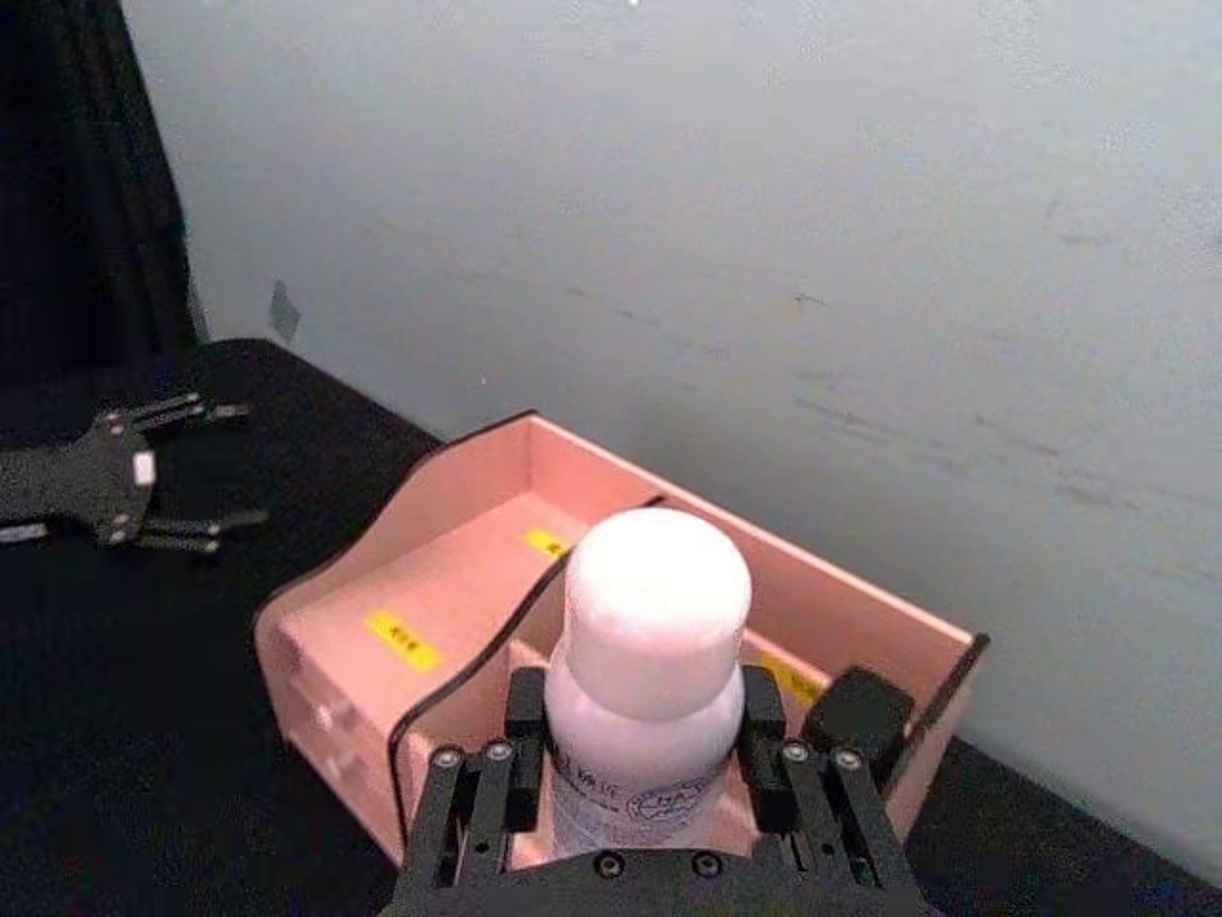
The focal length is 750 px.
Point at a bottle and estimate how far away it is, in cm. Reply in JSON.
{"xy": [642, 696], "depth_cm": 12.9}
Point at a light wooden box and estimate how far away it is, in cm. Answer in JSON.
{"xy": [392, 648], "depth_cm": 36.1}
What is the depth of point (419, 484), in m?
0.410
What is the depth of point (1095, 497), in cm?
34.8
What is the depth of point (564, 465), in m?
0.448
